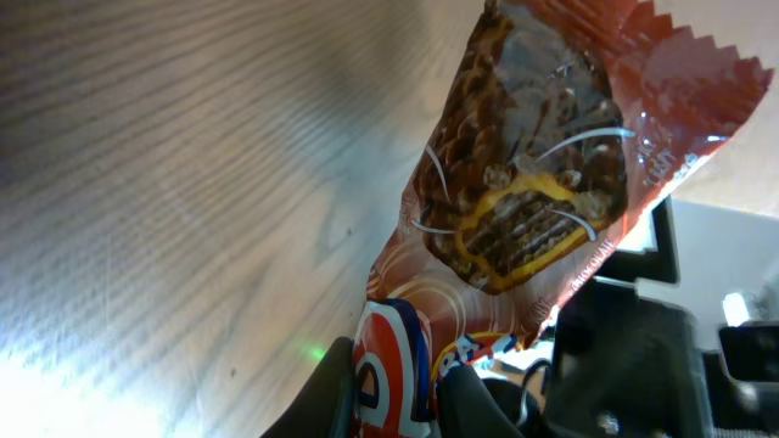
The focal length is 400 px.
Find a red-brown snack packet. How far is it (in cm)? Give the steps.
Position in the image: (599, 99)
Opposite edges: (436, 127), (590, 275)
Span in the image = √((590 − 436)² + (275 − 127)²) = 214 px
Physical span ≈ 4.1 cm
Distance from the camera = focal length × physical span / span in the image = 400 × 4.1 / 214 = 7.7 cm
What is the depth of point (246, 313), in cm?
19.5
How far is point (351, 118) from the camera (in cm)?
24.6
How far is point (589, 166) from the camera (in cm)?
7.1
